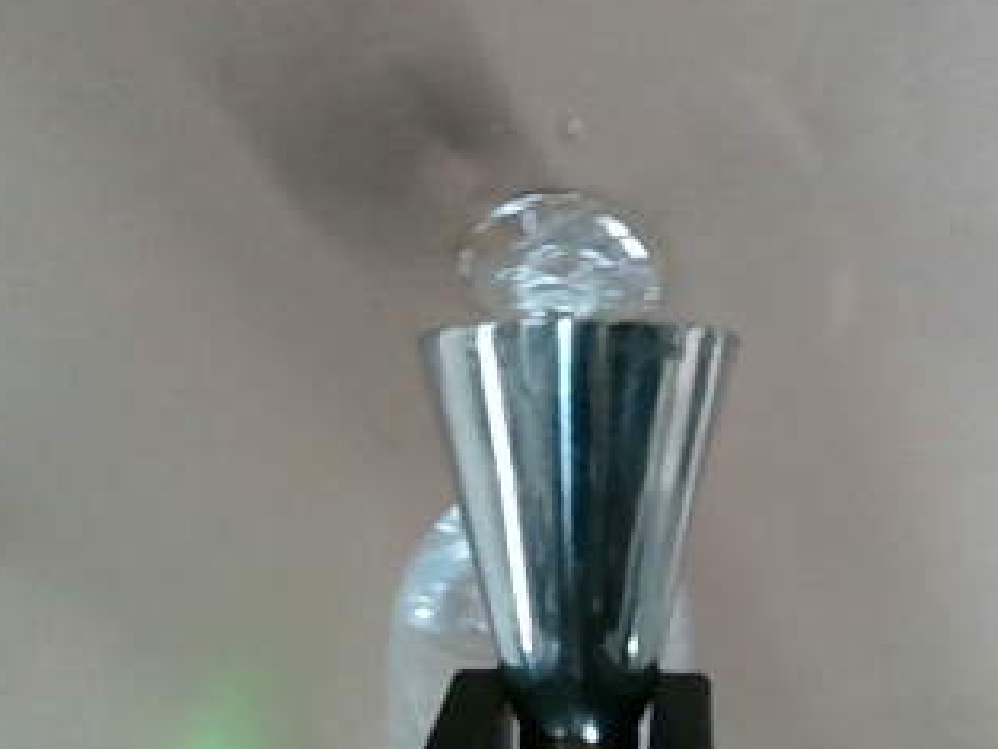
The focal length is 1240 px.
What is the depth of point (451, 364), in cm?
14.6
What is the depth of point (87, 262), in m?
0.418
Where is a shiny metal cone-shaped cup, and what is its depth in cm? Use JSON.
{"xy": [575, 422], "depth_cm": 14.1}
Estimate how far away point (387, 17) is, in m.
0.352
